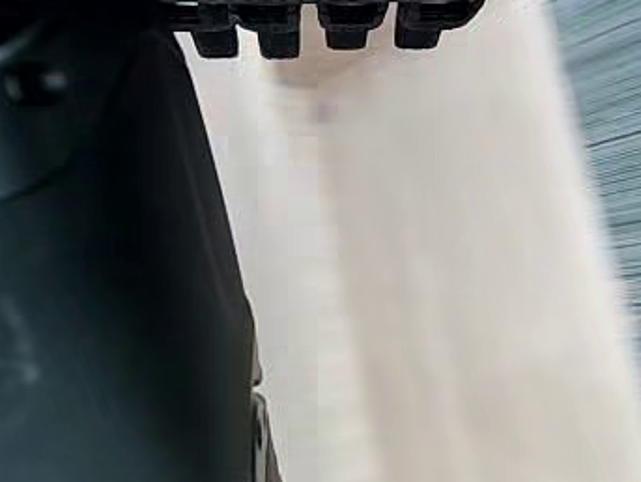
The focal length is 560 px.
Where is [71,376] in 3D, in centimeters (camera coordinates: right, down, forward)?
(-2.4, 1.3, 5.7)

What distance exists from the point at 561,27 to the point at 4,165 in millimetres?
762

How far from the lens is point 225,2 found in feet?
0.290

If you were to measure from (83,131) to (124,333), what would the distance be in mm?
21

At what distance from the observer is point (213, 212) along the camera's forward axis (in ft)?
0.229

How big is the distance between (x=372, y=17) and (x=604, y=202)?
0.627 meters

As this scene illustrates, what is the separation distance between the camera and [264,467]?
0.091 m

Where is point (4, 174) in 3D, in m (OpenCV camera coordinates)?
(-0.026, -0.005, 0.046)

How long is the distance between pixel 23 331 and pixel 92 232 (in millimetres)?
11

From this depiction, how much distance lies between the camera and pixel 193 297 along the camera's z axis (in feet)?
0.213

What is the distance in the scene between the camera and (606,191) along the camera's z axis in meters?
0.664

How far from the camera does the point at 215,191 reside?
7.2 centimetres

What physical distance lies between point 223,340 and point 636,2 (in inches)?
28.16

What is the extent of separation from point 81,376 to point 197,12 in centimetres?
7.1

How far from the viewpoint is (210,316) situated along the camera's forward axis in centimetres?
6.8

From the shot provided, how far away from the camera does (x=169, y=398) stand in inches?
2.54

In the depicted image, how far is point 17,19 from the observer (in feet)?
0.156

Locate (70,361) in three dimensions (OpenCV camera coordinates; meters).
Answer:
(-0.024, 0.011, 0.056)
